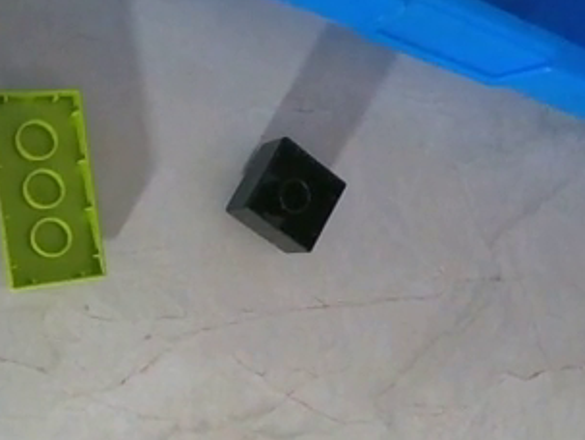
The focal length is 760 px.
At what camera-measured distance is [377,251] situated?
327 millimetres

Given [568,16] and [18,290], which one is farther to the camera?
[568,16]

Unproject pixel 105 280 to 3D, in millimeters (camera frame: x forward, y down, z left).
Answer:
(271, 22, 67)

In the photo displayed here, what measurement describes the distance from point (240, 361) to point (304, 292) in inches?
1.54

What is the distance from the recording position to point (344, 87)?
0.324 m

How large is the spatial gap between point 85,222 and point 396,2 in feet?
0.435

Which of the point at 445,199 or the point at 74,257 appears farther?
the point at 445,199

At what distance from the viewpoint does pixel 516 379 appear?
1.186 feet

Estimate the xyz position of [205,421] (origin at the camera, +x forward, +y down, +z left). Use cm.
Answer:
(28.5, 7.7, 3.3)

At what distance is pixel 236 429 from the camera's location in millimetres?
291

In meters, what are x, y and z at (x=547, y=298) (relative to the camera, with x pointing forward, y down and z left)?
(0.374, 0.039, -0.127)

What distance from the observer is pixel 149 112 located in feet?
0.928

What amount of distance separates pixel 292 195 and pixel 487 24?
0.320 ft

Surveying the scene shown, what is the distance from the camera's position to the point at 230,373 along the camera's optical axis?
29.1cm

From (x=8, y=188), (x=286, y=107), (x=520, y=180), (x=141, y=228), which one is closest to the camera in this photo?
(x=8, y=188)

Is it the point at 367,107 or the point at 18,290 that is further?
the point at 367,107

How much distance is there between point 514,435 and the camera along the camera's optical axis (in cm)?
36.0

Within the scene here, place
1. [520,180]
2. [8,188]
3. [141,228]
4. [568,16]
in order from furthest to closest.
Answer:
1. [520,180]
2. [568,16]
3. [141,228]
4. [8,188]

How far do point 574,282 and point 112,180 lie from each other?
0.240 metres

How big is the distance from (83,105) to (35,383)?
9.8 cm

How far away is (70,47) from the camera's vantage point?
0.888 feet

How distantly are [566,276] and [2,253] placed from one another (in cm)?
27.0

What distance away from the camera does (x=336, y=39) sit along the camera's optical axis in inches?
12.74
